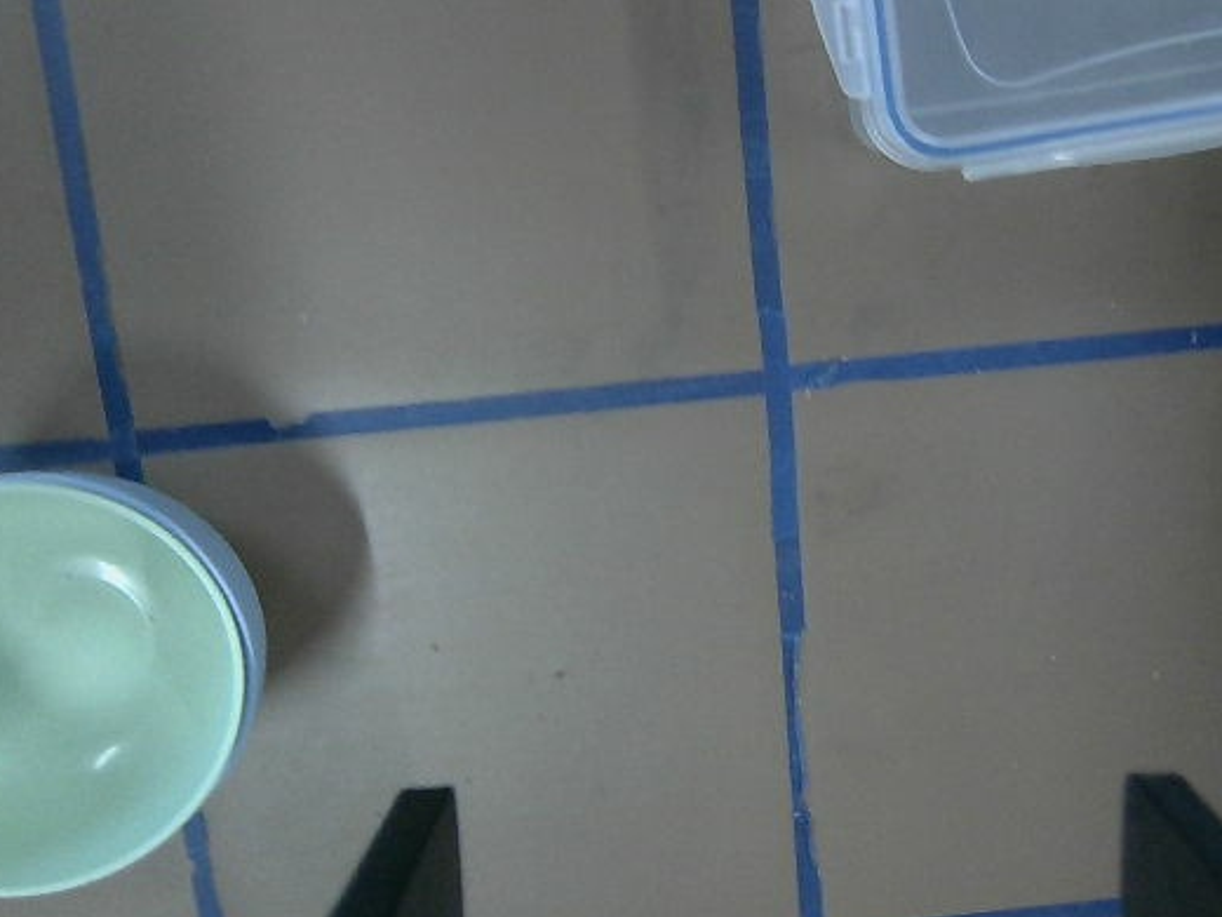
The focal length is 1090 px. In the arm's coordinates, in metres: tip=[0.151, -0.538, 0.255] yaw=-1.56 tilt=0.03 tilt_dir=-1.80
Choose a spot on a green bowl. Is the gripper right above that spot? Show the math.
Green bowl: pixel (95, 636)
Going straight down, the gripper lands at: (713, 481)
Offset right in the picture ≈ -0.238 m
Offset up in the picture ≈ -0.052 m
Picture right, in the arm's axes = (cos(yaw), sin(yaw)) = (cos(-1.56), sin(-1.56)) = (0.011, -1.000)
Picture up, in the arm's axes = (-sin(yaw), cos(yaw)) = (1.000, 0.011)
Move = offset right × picture right + offset up × picture up = -0.238 × (0.011, -1.000) + (-0.052) × (1.000, 0.011) = (-0.055, 0.237) m
New position = tip + move = (0.151, -0.538) + (-0.055, 0.237) = (0.096, -0.301) m
Distance to move = √((-0.055)² + 0.237²) = 0.243 m
Lined up (within 0.02 m)? 0.243 ≥ 0.02, so no
